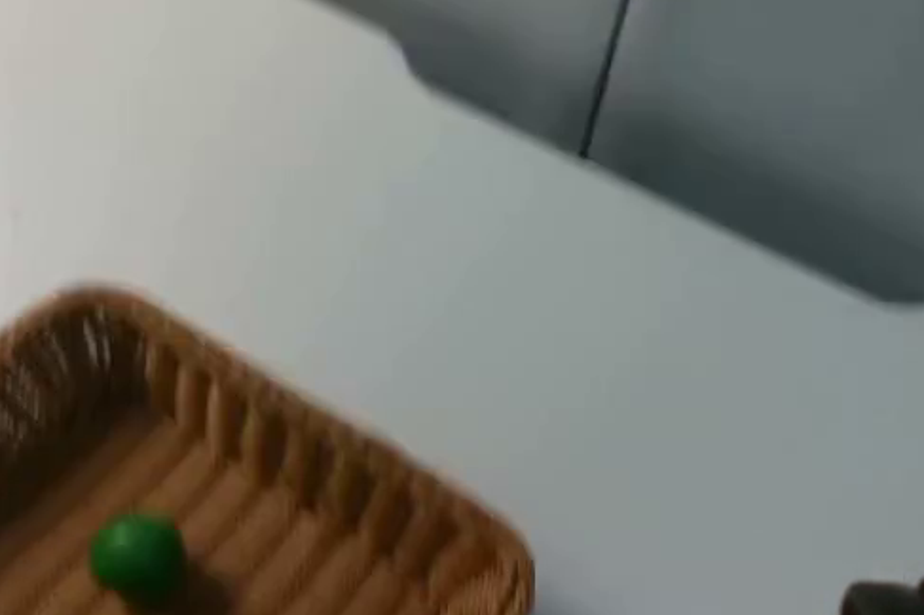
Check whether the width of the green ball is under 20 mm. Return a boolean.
False
